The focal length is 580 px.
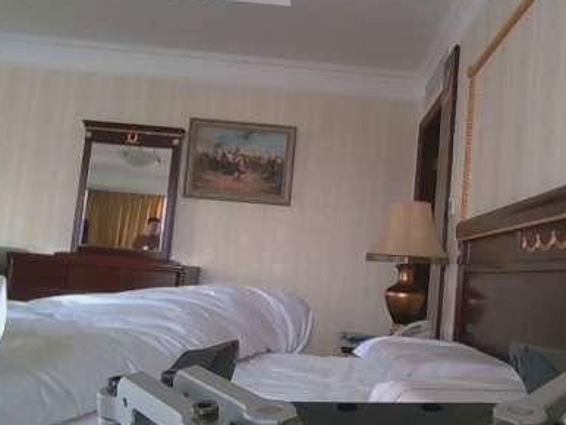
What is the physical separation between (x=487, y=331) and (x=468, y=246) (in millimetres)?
453

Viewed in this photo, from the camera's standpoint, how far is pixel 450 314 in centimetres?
267.6

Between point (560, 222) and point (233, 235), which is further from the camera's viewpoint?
point (233, 235)

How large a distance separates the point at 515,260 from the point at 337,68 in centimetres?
280.4

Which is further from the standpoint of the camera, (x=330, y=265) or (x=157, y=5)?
(x=330, y=265)

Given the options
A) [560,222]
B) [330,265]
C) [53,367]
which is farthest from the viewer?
[330,265]

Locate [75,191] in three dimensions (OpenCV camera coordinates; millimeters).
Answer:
(-1473, -151, 4305)

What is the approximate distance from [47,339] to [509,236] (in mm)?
1375

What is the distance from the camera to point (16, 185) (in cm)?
433.6

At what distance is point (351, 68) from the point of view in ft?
13.907

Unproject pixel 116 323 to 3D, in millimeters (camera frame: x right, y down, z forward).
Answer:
(-407, 274, 1468)

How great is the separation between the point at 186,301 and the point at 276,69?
284.2 cm

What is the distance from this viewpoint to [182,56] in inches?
171.40

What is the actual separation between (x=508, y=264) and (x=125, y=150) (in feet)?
10.335

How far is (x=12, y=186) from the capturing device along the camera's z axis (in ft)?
14.227

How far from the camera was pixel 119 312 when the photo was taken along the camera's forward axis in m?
1.548

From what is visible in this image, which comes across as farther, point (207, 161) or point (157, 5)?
point (207, 161)

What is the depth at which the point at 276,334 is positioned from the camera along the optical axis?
2.198 metres

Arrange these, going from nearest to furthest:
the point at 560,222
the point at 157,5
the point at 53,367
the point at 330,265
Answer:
the point at 53,367 → the point at 560,222 → the point at 157,5 → the point at 330,265

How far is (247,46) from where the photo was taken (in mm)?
4085

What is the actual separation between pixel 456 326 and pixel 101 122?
9.770ft

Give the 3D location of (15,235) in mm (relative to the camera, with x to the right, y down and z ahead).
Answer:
(-1884, 163, 4297)

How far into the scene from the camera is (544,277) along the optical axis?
1.505 m
